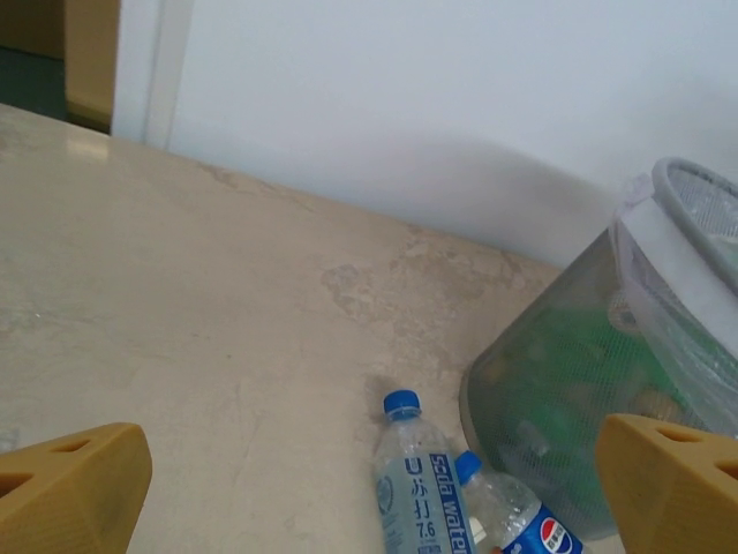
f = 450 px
Of the pair point column 385, row 92 and point column 96, row 256, the one farther out is point column 385, row 92.
The image puts point column 338, row 212 at a depth of 600 millimetres.
The scene depth at point column 118, row 471 is 85 millimetres.
In this image, the depth of point column 401, row 530 is roughly 324 millimetres.
